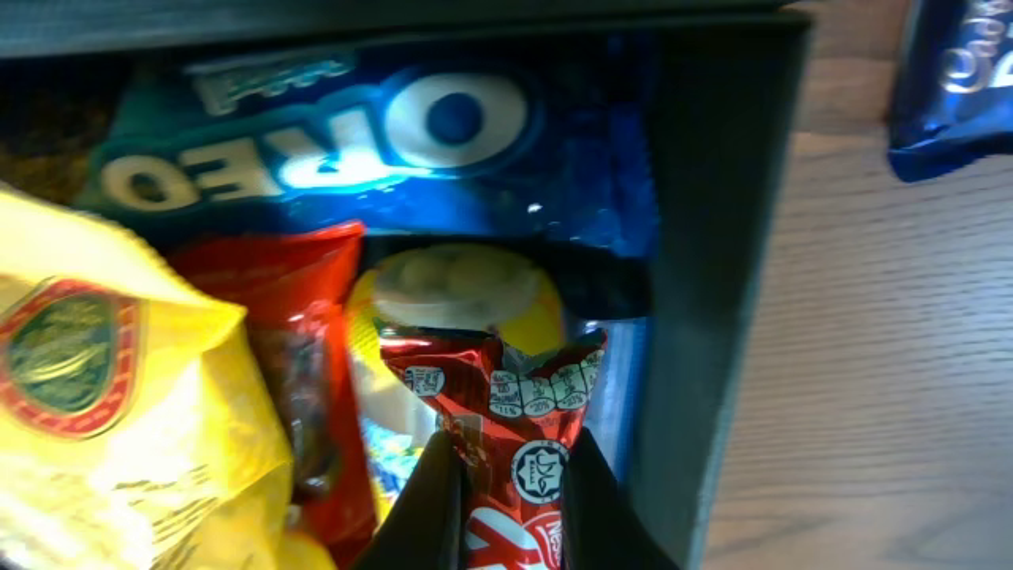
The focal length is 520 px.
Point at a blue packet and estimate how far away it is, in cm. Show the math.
Location: (428, 136)
Opposite edges: (107, 139), (644, 146)
Size in pixels = √((644 − 107)² + (146 − 139)²) = 537 px
True size ≈ 11.3 cm
Distance = focal length × true size ÷ size in pixels = 520 × 11.3 ÷ 537 = 10.9 cm
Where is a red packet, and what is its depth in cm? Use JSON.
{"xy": [508, 396], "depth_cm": 7.8}
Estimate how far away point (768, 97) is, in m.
0.07
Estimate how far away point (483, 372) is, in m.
0.08
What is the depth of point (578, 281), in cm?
13.0
